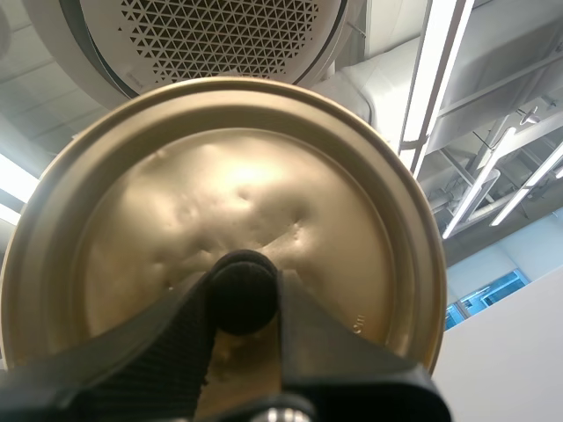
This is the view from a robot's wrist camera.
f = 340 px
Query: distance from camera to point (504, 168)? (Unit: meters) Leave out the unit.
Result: 5.29
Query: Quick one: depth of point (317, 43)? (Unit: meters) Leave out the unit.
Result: 1.02
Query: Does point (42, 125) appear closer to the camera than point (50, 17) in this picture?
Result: No
